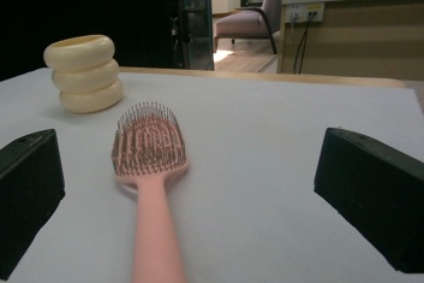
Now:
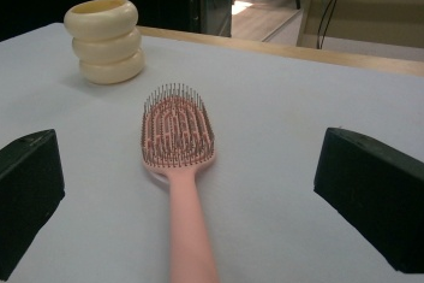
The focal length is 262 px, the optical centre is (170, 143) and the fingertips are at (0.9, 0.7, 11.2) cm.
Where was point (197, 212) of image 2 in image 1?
[164, 213]
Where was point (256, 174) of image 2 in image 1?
[230, 179]
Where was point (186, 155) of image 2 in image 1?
[157, 164]
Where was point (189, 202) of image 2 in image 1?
[157, 206]
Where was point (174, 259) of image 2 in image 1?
[137, 259]
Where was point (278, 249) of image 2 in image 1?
[255, 249]
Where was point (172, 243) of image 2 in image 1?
[136, 244]
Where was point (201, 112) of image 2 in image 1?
[173, 126]
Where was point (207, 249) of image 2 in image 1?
[173, 250]
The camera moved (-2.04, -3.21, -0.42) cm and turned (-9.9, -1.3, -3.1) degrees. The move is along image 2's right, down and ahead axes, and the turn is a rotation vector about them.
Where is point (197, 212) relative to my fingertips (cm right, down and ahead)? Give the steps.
In image 1: (164, 213)
Lens distortion: small
Corrected for the turn = (164, 213) rotated by (9.9, 1.3, 3.1) degrees = (168, 166)
Shift in y = 166 - 212 = -46 px
Pixels from centre = 166 - 143 = 23 px
Depth = (focal length * move down - pixels from centre * move ahead) / shift = (262 * (-3.21) - 23 * (-0.42)) / (-46) = (-841.02 - (-9.66)) / (-46) = -831.36 / (-46) = 18.1 cm
Right of the camera = (x - centre x) * depth / focal length = (197 - 170) * 18.1 / 262 = 1.9 cm
Down from the camera = (y - centre y) * depth / focal length = (212 - 143) * 18.1 / 262 = 4.8 cm
From the fingertips = (right, down, depth) - fingertips = (1.9, 4.8, 18.1) - (0.9, 0.7, 11.2) = (1.0, 4.1, 6.9) cm
Between the fingers? no
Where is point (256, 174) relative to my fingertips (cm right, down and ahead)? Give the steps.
In image 1: (230, 179)
Lens distortion: small
Corrected for the turn = (230, 179) rotated by (9.9, 1.3, 3.1) degrees = (235, 137)
Shift in y = 137 - 174 = -37 px
Pixels from centre = 137 - 143 = -6 px
Depth = (focal length * move down - pixels from centre * move ahead) / shift = (262 * (-3.21) - (-6) * (-0.42)) / (-37) = (-841.02 - 2.52) / (-37) = -843.54 / (-37) = 22.8 cm
Right of the camera = (x - centre x) * depth / focal length = (256 - 170) * 22.8 / 262 = 7.5 cm
Down from the camera = (y - centre y) * depth / focal length = (174 - 143) * 22.8 / 262 = 2.7 cm
From the fingertips = (right, down, depth) - fingertips = (7.5, 2.7, 22.8) - (0.9, 0.7, 11.2) = (6.6, 2.0, 11.6) cm
Between the fingers? no
